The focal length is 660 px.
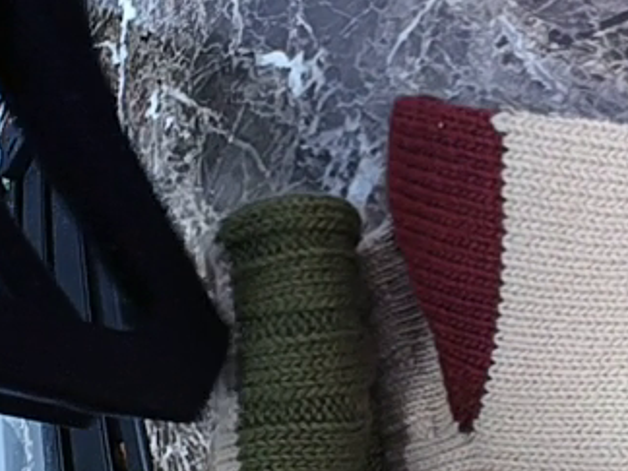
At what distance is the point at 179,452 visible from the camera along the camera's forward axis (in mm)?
148

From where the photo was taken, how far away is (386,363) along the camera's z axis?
10.5cm

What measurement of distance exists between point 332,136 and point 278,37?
0.139 ft

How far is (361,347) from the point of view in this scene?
0.094m

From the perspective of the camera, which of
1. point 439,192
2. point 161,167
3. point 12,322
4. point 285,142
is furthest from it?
point 161,167

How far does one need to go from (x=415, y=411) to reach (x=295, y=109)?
0.262 feet

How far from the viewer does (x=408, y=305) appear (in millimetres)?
105

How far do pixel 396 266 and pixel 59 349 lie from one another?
0.188 feet

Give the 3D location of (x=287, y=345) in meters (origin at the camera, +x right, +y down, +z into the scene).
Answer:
(-0.004, 0.015, 0.090)

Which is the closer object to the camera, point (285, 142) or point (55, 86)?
point (55, 86)

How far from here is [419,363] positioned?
0.100 m

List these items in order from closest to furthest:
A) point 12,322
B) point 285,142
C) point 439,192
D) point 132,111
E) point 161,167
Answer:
point 12,322
point 439,192
point 285,142
point 161,167
point 132,111

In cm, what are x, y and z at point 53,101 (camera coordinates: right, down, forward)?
(-3.2, -1.6, 7.7)

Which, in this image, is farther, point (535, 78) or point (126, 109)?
point (126, 109)

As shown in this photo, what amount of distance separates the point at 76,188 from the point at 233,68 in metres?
0.105

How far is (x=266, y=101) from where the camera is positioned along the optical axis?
6.35 inches

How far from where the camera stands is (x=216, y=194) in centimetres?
16.6

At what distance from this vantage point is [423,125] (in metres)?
0.095

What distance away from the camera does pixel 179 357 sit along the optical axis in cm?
8.9

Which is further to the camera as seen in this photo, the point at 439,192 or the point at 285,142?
the point at 285,142

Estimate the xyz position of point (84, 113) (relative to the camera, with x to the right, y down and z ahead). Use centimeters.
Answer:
(-2.9, -1.5, 8.0)

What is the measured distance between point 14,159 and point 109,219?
252mm
